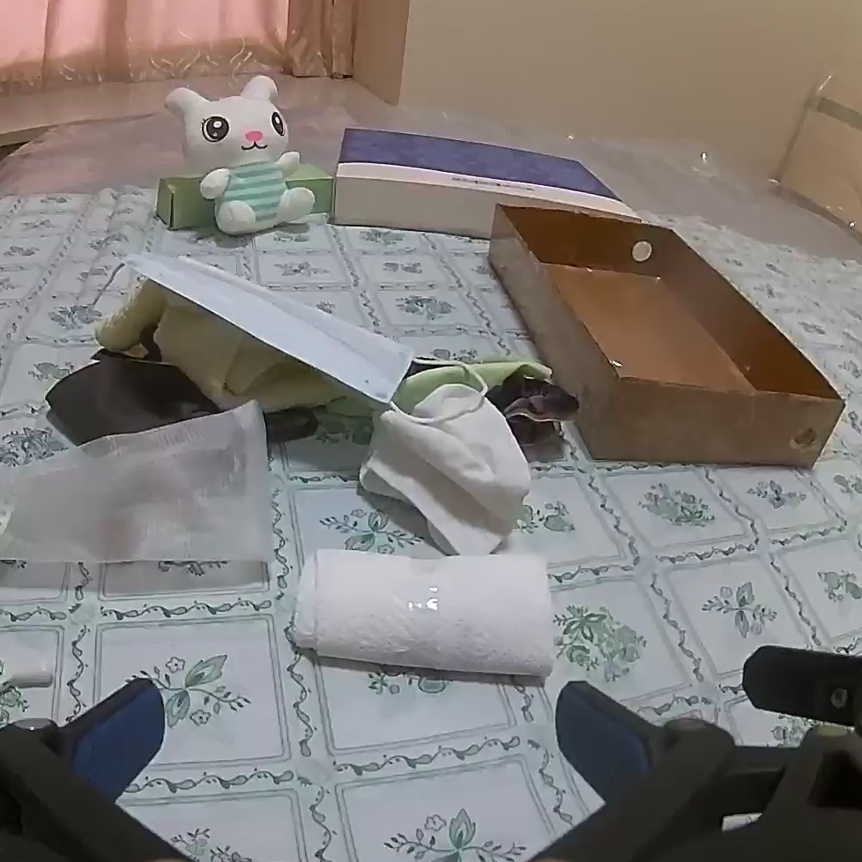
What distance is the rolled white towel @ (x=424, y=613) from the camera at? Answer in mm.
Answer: Roughly 290 millimeters from the viewpoint.
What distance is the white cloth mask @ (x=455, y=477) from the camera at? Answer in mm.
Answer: Roughly 337 millimeters from the viewpoint.
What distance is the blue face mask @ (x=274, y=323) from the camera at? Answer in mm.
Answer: Roughly 356 millimeters from the viewpoint.
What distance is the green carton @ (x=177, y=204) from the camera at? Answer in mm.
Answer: Roughly 633 millimeters from the viewpoint.
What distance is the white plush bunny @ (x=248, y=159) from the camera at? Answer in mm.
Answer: Roughly 595 millimeters from the viewpoint.
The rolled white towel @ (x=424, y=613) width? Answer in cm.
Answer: About 5.2 centimeters, judging by the image.
